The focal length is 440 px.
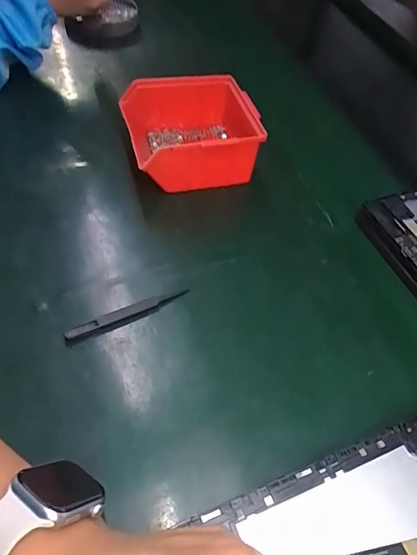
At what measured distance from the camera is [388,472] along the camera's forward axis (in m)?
0.291

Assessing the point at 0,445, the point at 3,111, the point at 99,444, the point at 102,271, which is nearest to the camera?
the point at 0,445

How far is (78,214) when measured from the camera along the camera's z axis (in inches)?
17.51

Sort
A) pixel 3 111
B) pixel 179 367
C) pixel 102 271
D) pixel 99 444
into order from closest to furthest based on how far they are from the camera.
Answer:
pixel 99 444
pixel 179 367
pixel 102 271
pixel 3 111

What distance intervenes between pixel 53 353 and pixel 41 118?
1.247 ft

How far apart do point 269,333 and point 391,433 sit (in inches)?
4.69

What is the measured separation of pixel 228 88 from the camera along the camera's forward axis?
1.661 feet

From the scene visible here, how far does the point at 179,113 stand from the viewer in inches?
20.59

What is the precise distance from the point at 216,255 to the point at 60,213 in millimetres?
170

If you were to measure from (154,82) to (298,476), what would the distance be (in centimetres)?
41.3

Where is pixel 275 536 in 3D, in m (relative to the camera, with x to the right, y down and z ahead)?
(0.040, 0.156, 0.263)

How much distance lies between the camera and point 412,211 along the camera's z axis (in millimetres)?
460

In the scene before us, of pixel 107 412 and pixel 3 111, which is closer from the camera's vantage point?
pixel 107 412

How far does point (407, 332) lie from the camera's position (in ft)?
1.252

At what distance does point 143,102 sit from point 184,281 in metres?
0.220

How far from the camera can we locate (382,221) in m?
0.443

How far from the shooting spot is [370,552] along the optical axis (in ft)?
0.863

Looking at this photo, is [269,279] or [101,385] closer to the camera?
[101,385]

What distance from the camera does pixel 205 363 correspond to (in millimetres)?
350

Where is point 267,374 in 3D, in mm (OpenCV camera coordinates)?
(48, 78, 352)

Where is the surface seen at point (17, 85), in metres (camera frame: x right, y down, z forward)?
(-0.236, -0.238, 0.542)

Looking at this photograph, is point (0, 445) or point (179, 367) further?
point (179, 367)

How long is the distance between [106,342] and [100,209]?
0.152m
